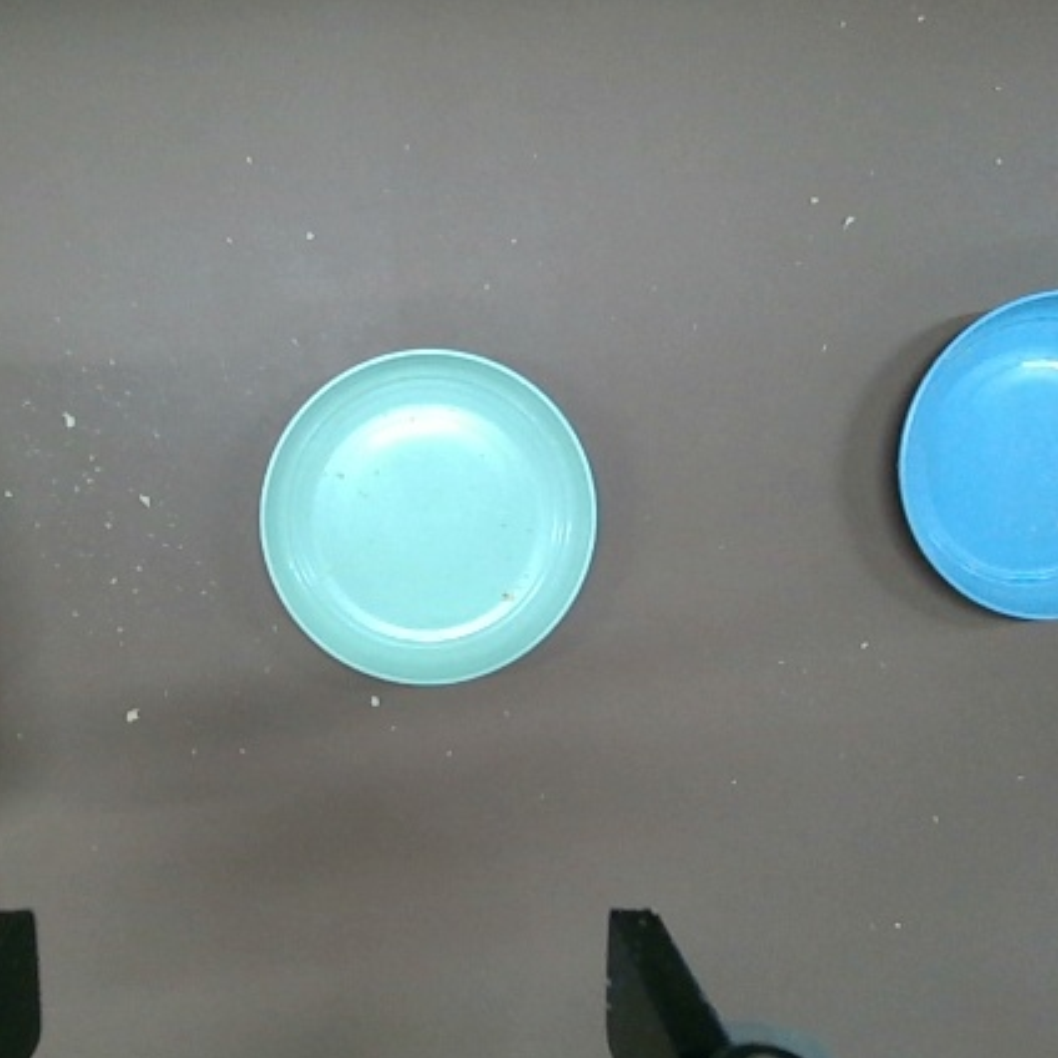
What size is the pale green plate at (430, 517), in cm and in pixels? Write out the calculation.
True size: about 20.0 cm
Edge pixels: (260, 517), (597, 517)
Apparent size = 597 - 260 = 337 px
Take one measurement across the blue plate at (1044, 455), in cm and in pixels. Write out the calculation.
True size: about 19.5 cm
Edge pixels: (1036, 295), (1036, 620)
Apparent size = 620 - 295 = 325 px
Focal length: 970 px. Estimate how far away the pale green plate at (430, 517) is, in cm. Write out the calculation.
Distance = focal length * true size / apparent size = 970 * 20.0 / 337 = 57.6 cm
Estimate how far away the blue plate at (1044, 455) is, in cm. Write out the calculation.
Distance = focal length * true size / apparent size = 970 * 19.5 / 325 = 58.2 cm
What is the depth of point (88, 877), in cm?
61.5
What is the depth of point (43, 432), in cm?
58.2
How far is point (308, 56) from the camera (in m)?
0.561
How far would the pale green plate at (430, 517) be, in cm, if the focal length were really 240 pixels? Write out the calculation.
Distance = focal length * true size / apparent size = 240 * 20.0 / 337 = 14.2 cm
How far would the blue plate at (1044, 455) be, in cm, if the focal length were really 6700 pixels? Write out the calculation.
Distance = focal length * true size / apparent size = 6700 * 19.5 / 325 = 402.0 cm
